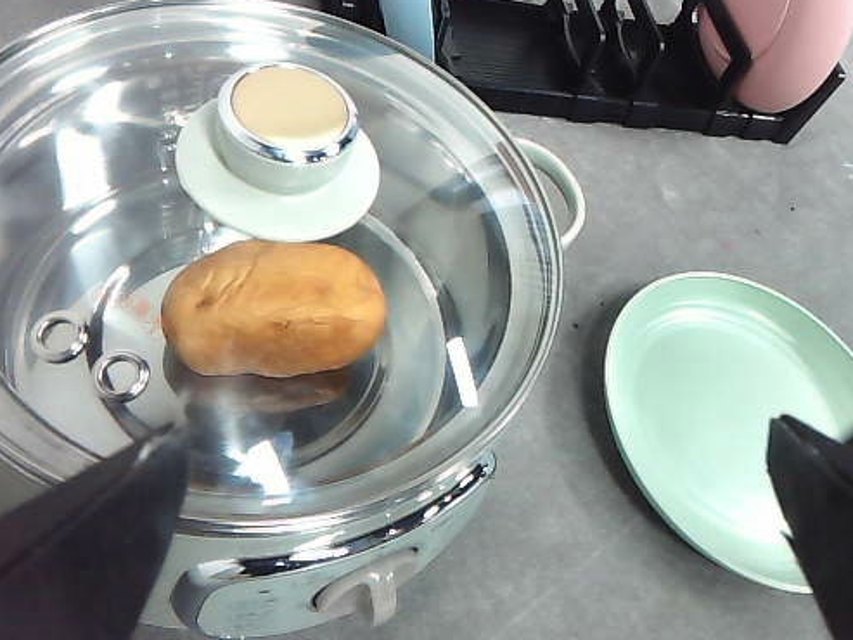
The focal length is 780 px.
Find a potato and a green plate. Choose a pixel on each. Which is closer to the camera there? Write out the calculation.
Potato: pixel (269, 308), depth ≈ 32.7 cm
Green plate: pixel (715, 355), depth ≈ 52.5 cm
Comparison: 32.7 < 52.5
Closer: potato
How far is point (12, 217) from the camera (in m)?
0.314
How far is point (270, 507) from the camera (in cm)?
24.7
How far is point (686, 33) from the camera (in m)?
0.695
